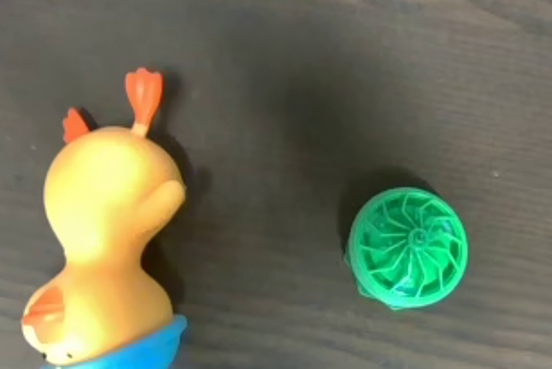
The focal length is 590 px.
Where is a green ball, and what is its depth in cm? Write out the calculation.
Location: (407, 243)
Edge pixels: (346, 248), (468, 248)
Span in pixels = 468 - 346 = 122 px
Real span ≈ 5.3 cm
Depth = focal length * real span / span in pixels = 590 * 5.3 / 122 = 25.6 cm
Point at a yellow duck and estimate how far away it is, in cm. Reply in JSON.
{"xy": [106, 261], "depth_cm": 21.5}
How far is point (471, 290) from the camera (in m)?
0.27
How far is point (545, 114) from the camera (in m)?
0.30
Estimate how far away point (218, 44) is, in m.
0.28
